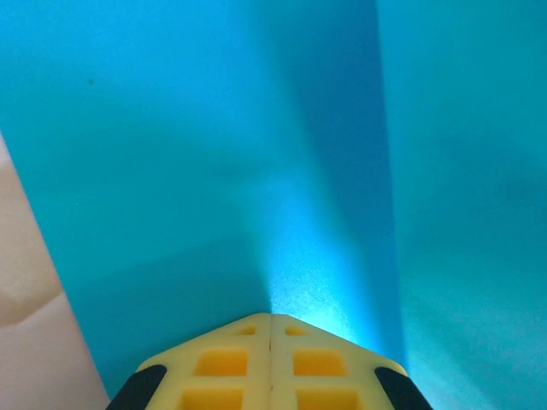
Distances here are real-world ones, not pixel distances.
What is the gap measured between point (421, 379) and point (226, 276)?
2.96 inches

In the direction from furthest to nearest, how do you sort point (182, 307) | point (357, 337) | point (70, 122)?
point (357, 337)
point (182, 307)
point (70, 122)

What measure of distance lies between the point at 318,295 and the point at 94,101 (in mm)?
74

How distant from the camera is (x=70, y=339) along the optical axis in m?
0.063

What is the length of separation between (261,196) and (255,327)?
0.032 m

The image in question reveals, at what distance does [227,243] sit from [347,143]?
40 mm

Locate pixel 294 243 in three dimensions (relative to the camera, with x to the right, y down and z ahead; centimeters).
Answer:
(0.7, 0.9, 8.9)

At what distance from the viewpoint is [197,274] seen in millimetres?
77

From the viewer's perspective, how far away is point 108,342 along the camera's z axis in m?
0.068

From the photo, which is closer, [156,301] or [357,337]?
[156,301]

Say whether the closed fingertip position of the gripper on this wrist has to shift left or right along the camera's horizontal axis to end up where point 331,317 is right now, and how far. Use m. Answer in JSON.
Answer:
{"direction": "right", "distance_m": 0.018}

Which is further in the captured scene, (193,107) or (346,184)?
(346,184)

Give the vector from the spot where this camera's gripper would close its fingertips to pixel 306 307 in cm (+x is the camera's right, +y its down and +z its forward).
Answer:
(1.0, -0.6, 0.2)

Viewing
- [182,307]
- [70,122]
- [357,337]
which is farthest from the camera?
[357,337]

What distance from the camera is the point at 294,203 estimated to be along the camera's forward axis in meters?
0.085

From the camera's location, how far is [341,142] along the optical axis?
0.087m

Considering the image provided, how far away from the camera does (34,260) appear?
2.21 inches

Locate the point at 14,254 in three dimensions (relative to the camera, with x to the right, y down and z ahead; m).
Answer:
(-0.041, 0.008, 0.054)

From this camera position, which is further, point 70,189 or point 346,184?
point 346,184

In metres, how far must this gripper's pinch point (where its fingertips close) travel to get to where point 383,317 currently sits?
0.040

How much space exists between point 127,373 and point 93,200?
0.128 feet

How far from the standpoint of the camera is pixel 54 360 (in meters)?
0.061

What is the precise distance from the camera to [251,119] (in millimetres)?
74

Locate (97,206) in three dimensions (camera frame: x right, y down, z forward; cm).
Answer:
(-3.1, 0.0, 6.1)

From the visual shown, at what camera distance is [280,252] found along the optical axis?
8.7 cm

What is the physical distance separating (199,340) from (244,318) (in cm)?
1.5
